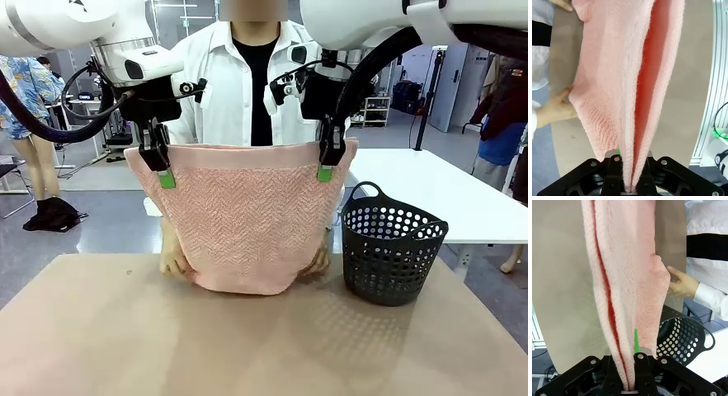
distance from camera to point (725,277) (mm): 393
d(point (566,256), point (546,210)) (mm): 179
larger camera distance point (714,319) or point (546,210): point (714,319)
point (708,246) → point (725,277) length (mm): 112
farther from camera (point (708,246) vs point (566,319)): point (566,319)
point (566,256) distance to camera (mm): 438
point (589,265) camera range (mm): 466
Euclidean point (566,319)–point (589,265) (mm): 214
